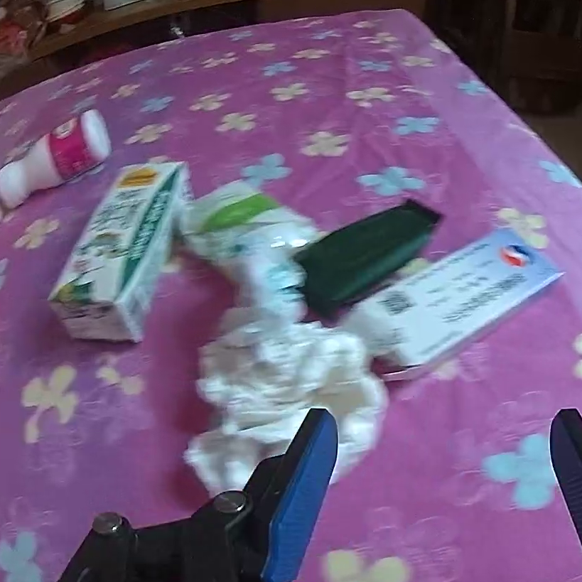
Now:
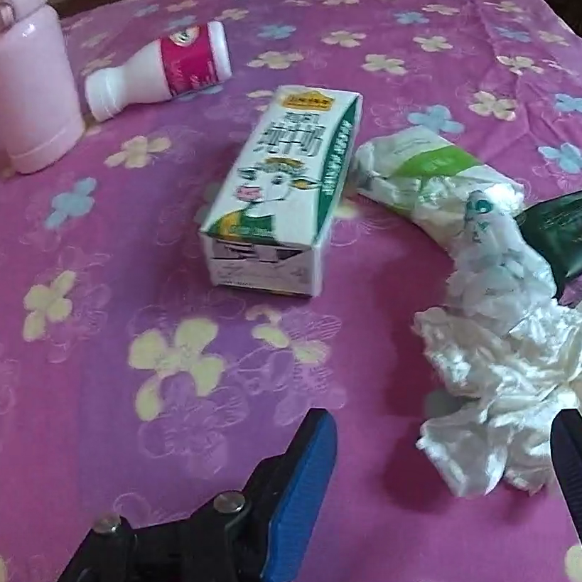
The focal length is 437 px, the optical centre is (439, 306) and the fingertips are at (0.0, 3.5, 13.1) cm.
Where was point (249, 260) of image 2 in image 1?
[86, 317]
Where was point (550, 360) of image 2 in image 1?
[282, 378]
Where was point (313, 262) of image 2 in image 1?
[123, 314]
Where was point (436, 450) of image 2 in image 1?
[198, 460]
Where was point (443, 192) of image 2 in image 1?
[236, 240]
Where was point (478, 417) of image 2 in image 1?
[227, 430]
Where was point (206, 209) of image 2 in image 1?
[55, 282]
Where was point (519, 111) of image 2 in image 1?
[351, 144]
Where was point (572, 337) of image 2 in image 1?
[301, 356]
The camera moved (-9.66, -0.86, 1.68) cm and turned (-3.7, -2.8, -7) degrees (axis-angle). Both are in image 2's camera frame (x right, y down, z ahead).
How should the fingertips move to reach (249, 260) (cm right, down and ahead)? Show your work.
In image 1: (86, 317)
Lens distortion: too large to triangulate
Estimated depth: about 15.9 cm
Right of the camera: about -7.4 cm
Down from the camera: about -1.8 cm
From the fingertips = (right, down, depth) - fingertips = (-7.4, -1.8, 15.9) - (0.0, 3.5, 13.1) = (-7.4, -5.3, 2.8) cm
Would closing now pinch that exact spot? no
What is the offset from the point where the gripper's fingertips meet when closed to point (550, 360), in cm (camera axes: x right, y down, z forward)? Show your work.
In image 1: (282, 378)
Lens distortion: small
Without the rotation = (282, 378) rotated by (3.7, 2.8, 7) degrees = (301, 331)
Parallax in x = 301 - 550 = -249 px
Pixels from centre = 301 - 439 = -138 px
Depth = (focal length * move right - pixels from centre * move ahead) / parallax = (437 * (-9.66) - (-138) * 1.68) / (-249) = (-4221.42 - (-231.84)) / (-249) = -3989.58 / (-249) = 16.0 cm
Right of the camera: about 4.2 cm
Down from the camera: about 2.1 cm
From the fingertips = (right, down, depth) - fingertips = (4.2, 2.1, 16.0) - (0.0, 3.5, 13.1) = (4.2, -1.4, 2.9) cm
Would closing now pinch that exact spot? no
